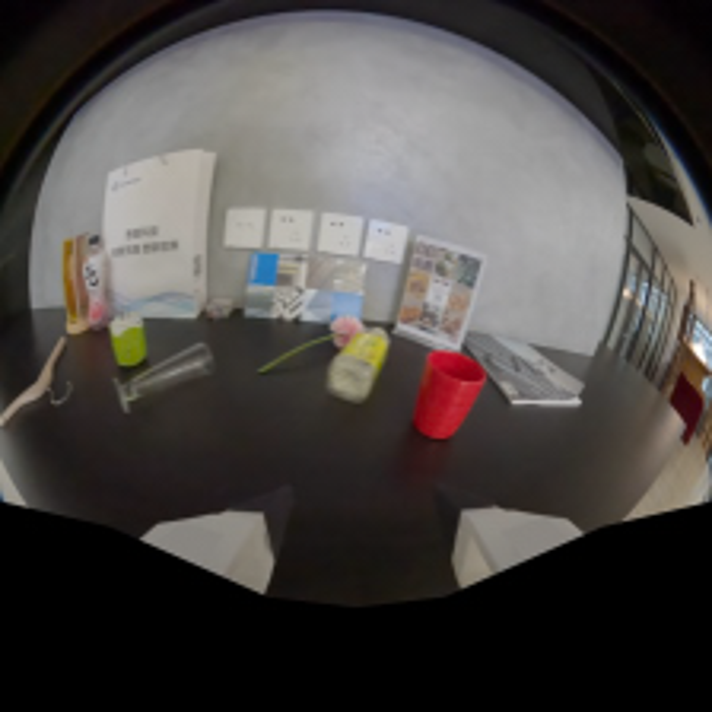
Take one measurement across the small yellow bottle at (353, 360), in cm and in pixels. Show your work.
Actual size ≈ 5.2 cm
Opposite edges: (339, 354), (377, 371)
Apparent size = √((377 − 339)² + (371 − 354)²) = 42 px
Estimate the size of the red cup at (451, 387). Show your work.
Actual size ≈ 10.1 cm
Opposite edges: (439, 436), (459, 355)
Apparent size = √((459 − 439)² + (436 − 355)²) = 83 px
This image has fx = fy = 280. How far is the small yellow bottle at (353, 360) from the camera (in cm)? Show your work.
Depth = focal length × actual size ÷ apparent size = 280 × 5.2 ÷ 42 = 34.7 cm
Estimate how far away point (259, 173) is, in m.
0.451
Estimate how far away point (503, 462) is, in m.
0.292
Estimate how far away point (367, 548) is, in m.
0.187
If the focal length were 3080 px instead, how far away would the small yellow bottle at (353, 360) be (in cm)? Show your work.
Depth = focal length × actual size ÷ apparent size = 3080 × 5.2 ÷ 42 = 381.3 cm
